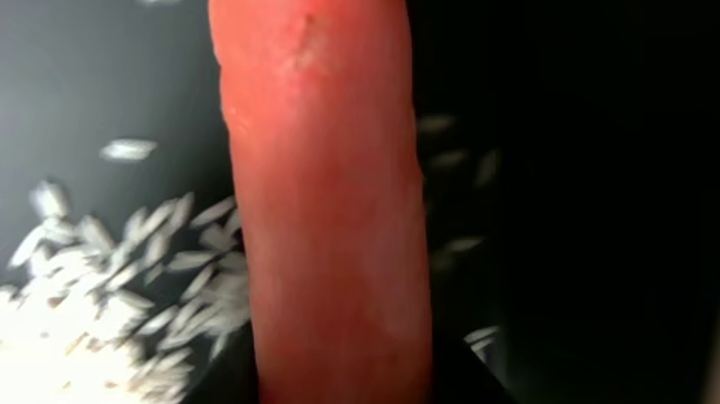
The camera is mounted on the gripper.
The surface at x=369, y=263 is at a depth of seventy-three millimetres.
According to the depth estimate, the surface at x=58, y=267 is seventy-nine millimetres from the camera.
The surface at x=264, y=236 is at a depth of seventy-four millimetres.
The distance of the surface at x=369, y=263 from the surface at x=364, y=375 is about seventeen millimetres.
